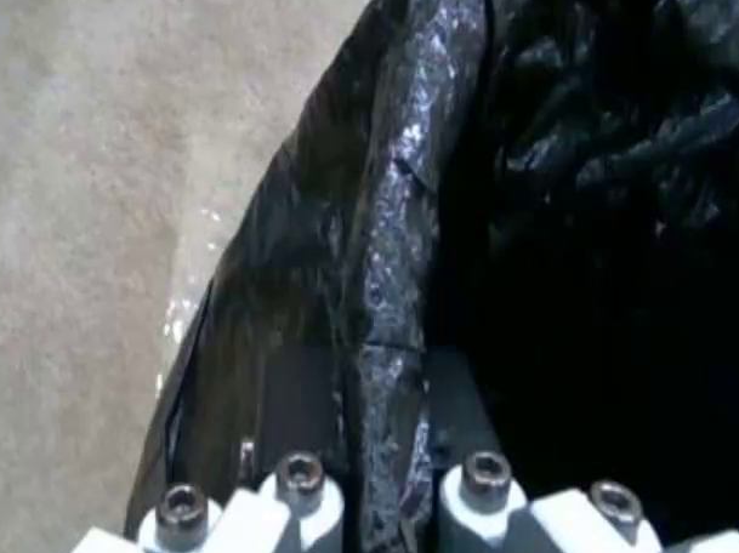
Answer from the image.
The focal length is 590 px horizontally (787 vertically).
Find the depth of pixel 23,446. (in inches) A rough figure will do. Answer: Roughly 14 inches from the viewpoint.
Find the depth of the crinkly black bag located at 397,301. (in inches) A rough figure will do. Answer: Roughly 4 inches from the viewpoint.
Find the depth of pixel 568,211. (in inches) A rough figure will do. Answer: Roughly 7 inches from the viewpoint.
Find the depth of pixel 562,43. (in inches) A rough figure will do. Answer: Roughly 6 inches from the viewpoint.
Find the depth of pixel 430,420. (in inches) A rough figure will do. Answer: Roughly 4 inches from the viewpoint.
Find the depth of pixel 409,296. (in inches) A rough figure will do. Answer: Roughly 4 inches from the viewpoint.
